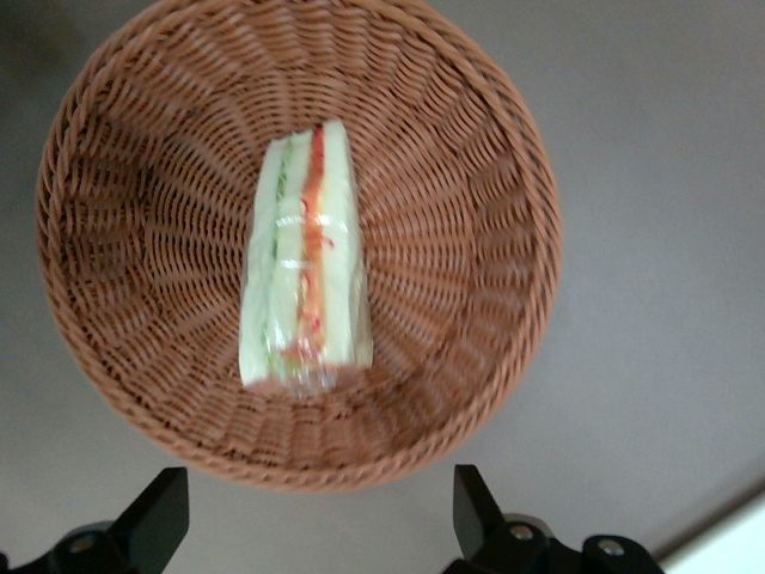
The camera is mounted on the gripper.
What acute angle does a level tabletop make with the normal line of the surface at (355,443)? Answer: 33°
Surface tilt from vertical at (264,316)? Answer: 43°
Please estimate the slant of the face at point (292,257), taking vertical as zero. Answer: 42°
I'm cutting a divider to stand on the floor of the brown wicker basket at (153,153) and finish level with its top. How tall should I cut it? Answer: 4.4 cm
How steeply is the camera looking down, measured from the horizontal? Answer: 79°
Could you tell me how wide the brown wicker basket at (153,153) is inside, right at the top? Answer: 27.3 cm
